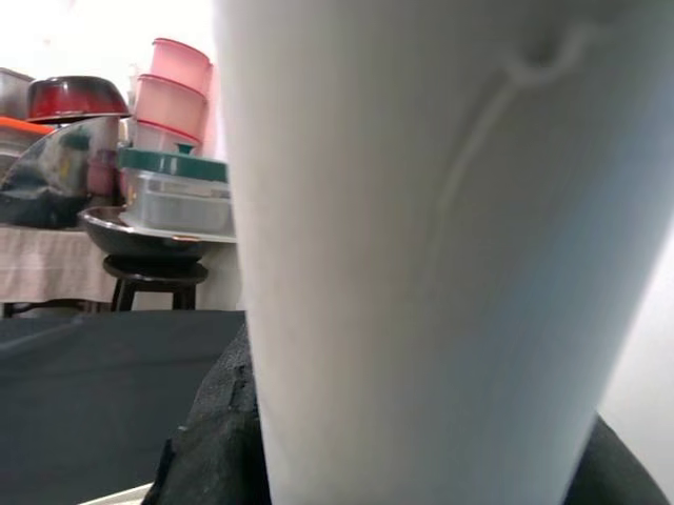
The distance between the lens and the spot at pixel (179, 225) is 100.3 cm.
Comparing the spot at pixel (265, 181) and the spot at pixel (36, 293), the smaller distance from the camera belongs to the spot at pixel (265, 181).
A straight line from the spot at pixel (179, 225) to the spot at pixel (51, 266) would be 45.0 cm long.
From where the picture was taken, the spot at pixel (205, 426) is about 6.8 cm away.
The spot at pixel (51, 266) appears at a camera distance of 115.7 cm.
